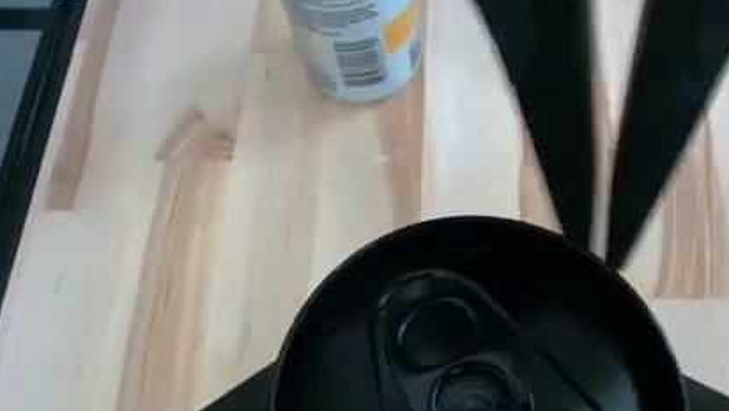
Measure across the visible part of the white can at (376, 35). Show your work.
Real size ~ 5.6 cm
Edges: (294, 35), (422, 35)
Size in the image = 422 - 294 = 128 px
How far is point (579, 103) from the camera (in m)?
0.083
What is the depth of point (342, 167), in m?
0.268
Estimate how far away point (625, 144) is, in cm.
8.5
